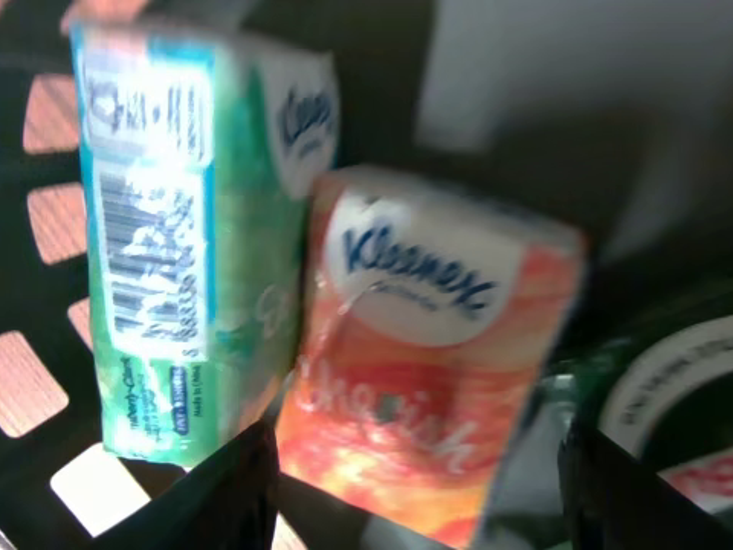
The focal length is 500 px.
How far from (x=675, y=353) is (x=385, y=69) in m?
0.081

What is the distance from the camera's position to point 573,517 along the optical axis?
7.2 cm

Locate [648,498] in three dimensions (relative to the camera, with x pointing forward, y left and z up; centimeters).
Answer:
(6.3, -3.8, -3.0)

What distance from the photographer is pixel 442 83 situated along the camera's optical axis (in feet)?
0.347

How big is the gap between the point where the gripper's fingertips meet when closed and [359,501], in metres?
0.026

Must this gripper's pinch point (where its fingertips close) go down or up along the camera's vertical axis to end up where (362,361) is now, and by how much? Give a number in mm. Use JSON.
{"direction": "up", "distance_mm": 17}

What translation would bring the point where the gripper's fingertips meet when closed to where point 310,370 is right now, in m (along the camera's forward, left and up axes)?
(0.008, 0.020, 0.014)

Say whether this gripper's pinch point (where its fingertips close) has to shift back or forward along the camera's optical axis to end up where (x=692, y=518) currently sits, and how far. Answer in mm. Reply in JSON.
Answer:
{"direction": "back", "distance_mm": 39}

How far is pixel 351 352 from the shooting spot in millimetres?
96

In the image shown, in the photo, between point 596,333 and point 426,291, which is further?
point 596,333

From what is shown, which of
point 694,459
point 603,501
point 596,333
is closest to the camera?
point 603,501

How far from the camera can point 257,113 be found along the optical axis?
0.235 ft

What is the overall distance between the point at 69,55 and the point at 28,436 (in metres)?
0.075

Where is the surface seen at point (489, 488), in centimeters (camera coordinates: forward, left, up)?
(10.0, -2.5, -4.4)

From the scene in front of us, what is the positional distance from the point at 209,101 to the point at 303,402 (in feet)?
0.210

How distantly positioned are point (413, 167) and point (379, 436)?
59 millimetres

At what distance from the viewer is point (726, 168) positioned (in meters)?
0.093

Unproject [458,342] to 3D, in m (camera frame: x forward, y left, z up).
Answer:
(0.089, -0.017, -0.012)

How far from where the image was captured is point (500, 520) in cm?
14.1

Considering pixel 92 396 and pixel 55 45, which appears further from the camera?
pixel 92 396

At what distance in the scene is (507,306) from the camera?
8.6 cm

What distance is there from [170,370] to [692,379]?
9.0 centimetres

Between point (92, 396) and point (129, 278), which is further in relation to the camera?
point (92, 396)

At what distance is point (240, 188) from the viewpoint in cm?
7.3

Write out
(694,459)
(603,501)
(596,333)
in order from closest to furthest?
(603,501) < (694,459) < (596,333)

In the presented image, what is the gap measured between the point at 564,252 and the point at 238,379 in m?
0.060

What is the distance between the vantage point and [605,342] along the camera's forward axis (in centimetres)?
9.0
